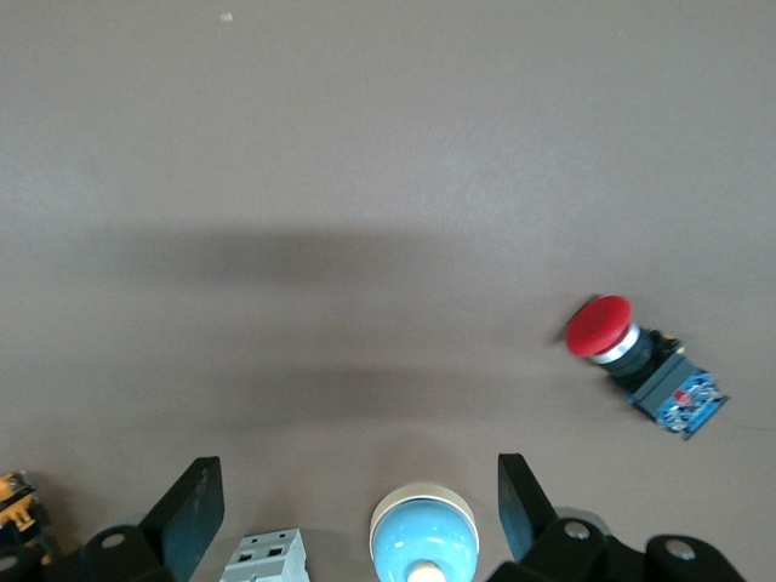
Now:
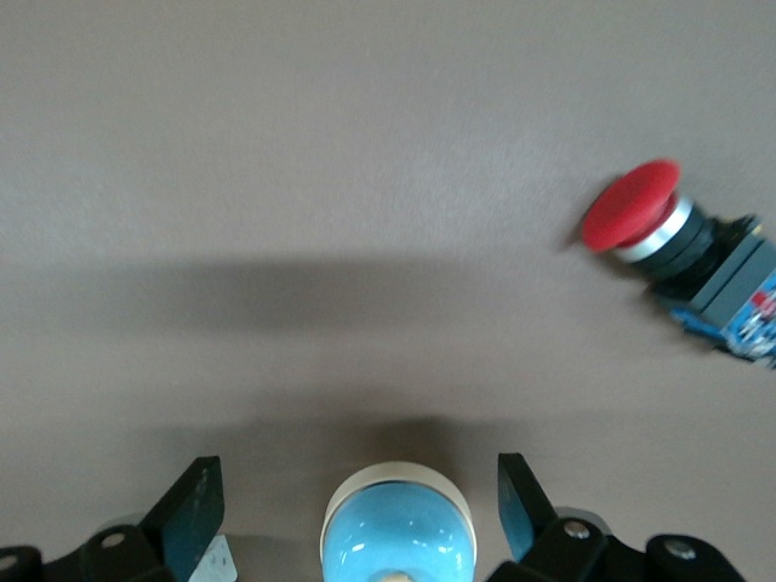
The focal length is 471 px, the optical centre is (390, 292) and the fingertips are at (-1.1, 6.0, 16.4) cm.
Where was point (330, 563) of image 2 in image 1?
[379, 554]
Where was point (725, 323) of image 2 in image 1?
[656, 408]
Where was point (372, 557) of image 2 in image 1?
[410, 551]
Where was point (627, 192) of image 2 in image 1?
[598, 316]
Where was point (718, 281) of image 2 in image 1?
[653, 382]
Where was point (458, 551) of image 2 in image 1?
[467, 547]
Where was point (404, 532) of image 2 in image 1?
[430, 533]
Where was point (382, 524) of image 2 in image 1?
[415, 528]
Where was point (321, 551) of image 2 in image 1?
[371, 544]
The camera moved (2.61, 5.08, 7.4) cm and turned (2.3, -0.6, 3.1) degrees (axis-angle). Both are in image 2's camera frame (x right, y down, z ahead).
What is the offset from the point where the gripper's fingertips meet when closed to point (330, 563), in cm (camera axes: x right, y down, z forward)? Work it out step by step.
Match in image 1: (379, 554)
Lens distortion: small
Without the rotation = (379, 554) rotated by (-2.3, 0.6, -3.1) degrees = (399, 579)
Parallax in x = 399 - 330 = 69 px
Pixels from centre = 399 - 390 = 9 px
Depth = (focal length × move right - pixels from centre × move ahead) / parallax = (471 × 2.61 - 9 × 7.4) / 69 = (1229.31 - 66.6) / 69 = 1162.71 / 69 = 16.9 cm
Right of the camera = (x - centre x) × depth / focal length = (330 - 390) × 16.9 / 471 = -2.2 cm
Down from the camera = (y - centre y) × depth / focal length = (563 - 292) × 16.9 / 471 = 9.7 cm
Offset = (right, down, depth) - fingertips = (-2.2, 9.7, 16.9) - (-1.1, 6.0, 16.4) = (-1.1, 3.7, 0.5) cm
Between the fingers? no
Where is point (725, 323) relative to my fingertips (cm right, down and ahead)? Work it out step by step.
Match in image 1: (656, 408)
Lens distortion: small
Without the rotation = (656, 408) rotated by (-2.3, 0.6, -3.1) degrees = (672, 414)
Parallax in y = 414 - 323 = 91 px
Pixels from centre = 414 - 292 = 122 px
Depth = (focal length × move down - pixels from centre × move ahead) / parallax = (471 × 5.08 - 122 × 7.4) / 91 = (2392.68 - 902.8) / 91 = 1489.88 / 91 = 16.4 cm
Right of the camera = (x - centre x) × depth / focal length = (725 - 390) × 16.4 / 471 = 11.7 cm
Down from the camera = (y - centre y) × depth / focal length = (323 - 292) × 16.4 / 471 = 1.1 cm
Offset = (right, down, depth) - fingertips = (11.7, 1.1, 16.4) - (-1.1, 6.0, 16.4) = (12.8, -4.9, 0.0) cm
Between the fingers? no
